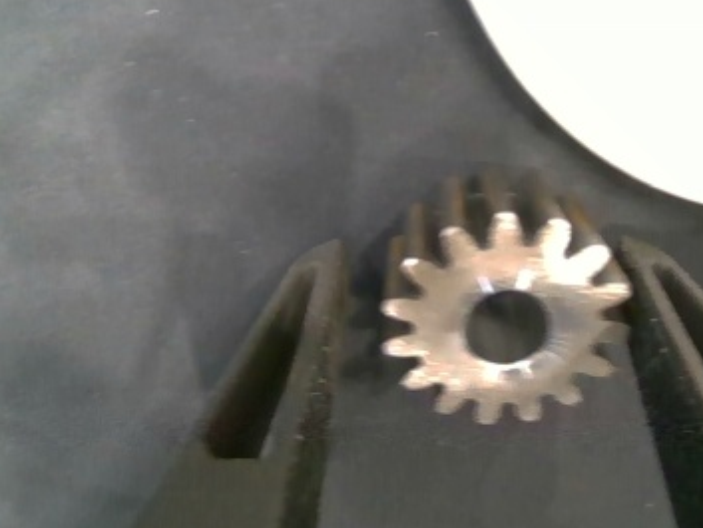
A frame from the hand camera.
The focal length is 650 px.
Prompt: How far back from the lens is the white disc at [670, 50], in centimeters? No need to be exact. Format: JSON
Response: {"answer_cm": 10}

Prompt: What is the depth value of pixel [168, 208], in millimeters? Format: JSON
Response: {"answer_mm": 131}

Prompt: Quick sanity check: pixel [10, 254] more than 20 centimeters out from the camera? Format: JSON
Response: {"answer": false}

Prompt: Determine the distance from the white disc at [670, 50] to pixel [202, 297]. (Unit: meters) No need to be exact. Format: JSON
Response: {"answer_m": 0.10}

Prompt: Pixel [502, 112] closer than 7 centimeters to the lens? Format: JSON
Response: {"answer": false}

